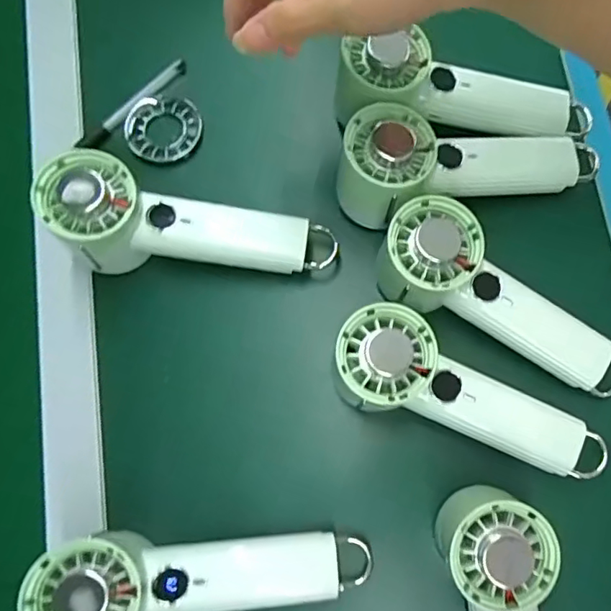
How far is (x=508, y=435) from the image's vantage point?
0.327m

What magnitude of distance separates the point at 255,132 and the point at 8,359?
0.991 ft

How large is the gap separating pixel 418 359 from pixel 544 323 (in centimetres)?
9.7

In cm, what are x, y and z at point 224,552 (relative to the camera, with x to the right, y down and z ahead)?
(-5.0, 15.6, 32.3)

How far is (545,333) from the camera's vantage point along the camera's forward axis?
345mm

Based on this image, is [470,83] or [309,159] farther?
[309,159]

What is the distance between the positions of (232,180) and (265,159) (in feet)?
0.120

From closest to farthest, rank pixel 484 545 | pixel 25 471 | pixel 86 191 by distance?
pixel 484 545 → pixel 86 191 → pixel 25 471

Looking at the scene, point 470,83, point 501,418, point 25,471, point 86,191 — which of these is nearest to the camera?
point 501,418

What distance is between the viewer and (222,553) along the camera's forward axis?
323 mm

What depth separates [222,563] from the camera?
0.319 metres

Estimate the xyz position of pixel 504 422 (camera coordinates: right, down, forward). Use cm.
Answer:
(13.2, 7.8, 32.9)

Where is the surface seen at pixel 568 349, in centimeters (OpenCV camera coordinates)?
(18.2, 3.0, 34.3)

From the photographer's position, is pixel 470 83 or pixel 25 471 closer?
pixel 470 83

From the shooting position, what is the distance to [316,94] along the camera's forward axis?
1.623 feet

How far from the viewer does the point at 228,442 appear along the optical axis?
17.91 inches

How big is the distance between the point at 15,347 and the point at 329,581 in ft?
1.209

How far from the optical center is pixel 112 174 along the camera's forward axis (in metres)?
0.389

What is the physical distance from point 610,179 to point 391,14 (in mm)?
1092

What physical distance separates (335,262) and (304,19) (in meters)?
0.158

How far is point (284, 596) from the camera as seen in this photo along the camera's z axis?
0.314 m

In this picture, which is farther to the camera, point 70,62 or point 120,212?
point 70,62

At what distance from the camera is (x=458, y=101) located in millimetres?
408
